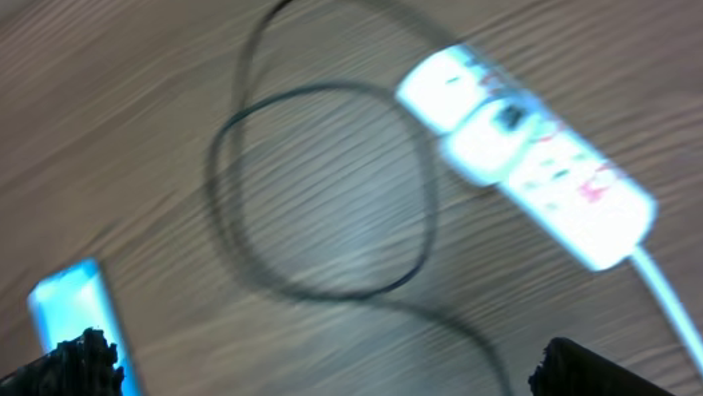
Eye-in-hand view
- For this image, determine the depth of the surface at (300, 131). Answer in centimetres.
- 38.5 centimetres
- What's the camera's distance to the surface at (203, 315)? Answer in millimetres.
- 386 millimetres
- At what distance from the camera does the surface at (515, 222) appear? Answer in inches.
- 13.9 inches
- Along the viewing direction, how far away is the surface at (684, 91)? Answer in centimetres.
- 34.3 centimetres
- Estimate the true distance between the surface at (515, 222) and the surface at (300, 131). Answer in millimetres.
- 197 millimetres
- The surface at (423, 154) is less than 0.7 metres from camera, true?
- yes
